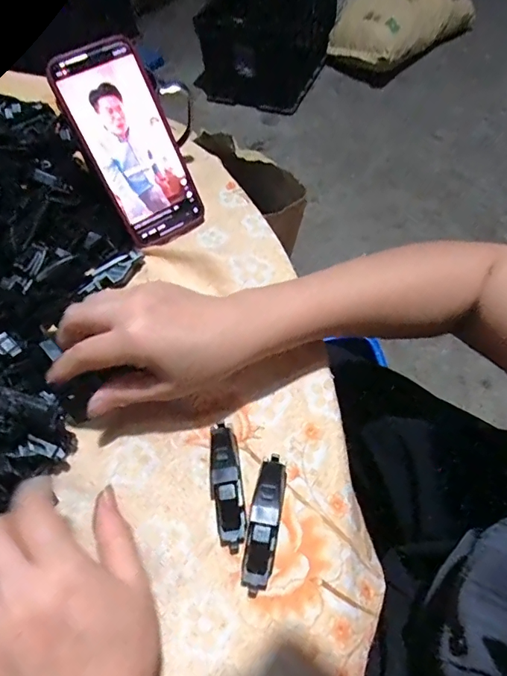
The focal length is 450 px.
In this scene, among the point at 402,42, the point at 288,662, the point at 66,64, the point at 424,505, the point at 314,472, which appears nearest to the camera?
the point at 288,662

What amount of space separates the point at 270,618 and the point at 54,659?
0.397ft

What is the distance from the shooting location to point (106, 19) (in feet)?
5.283

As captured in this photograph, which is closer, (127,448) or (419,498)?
(127,448)

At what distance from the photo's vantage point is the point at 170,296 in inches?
11.27

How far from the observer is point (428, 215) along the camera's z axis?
1426mm

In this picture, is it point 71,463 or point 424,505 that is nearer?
point 71,463

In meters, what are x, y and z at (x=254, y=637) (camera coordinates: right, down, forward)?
(0.001, 0.175, 0.260)

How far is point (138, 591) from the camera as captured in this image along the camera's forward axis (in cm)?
23.4

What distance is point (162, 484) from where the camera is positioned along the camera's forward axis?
30.8 cm

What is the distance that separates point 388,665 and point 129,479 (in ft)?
0.888

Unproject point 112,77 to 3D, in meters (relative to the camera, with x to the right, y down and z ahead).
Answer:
(-0.115, -0.211, 0.361)

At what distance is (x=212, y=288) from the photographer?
0.395 m

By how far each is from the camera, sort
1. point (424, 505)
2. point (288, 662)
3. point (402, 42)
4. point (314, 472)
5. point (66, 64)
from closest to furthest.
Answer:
point (288, 662) → point (314, 472) → point (66, 64) → point (424, 505) → point (402, 42)

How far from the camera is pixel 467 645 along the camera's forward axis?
263 millimetres

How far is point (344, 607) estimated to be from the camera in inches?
10.55

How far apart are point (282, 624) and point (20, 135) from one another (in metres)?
0.509

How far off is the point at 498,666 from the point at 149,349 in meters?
0.265

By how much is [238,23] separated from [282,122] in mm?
322

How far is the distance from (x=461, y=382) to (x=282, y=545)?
47.9 cm

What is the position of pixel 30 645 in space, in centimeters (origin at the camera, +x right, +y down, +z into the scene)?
(-9.9, 13.7, 19.8)

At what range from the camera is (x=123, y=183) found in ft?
1.281

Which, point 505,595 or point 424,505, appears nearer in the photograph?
point 505,595
